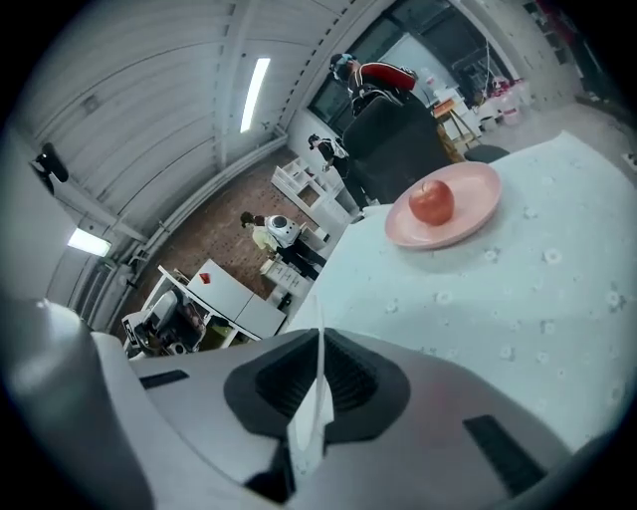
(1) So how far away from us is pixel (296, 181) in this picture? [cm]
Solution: Maybe 308.3 cm.
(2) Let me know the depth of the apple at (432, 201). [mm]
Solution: Roughly 205 mm from the viewpoint.
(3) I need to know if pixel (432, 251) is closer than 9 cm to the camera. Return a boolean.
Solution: False
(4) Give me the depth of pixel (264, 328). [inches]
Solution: Roughly 82.9 in from the viewpoint.
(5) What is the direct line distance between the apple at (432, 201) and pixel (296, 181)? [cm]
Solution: I'd say 335.0 cm.
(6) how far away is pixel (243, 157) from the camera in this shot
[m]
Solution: The camera is 2.544 m from pixel (243, 157).
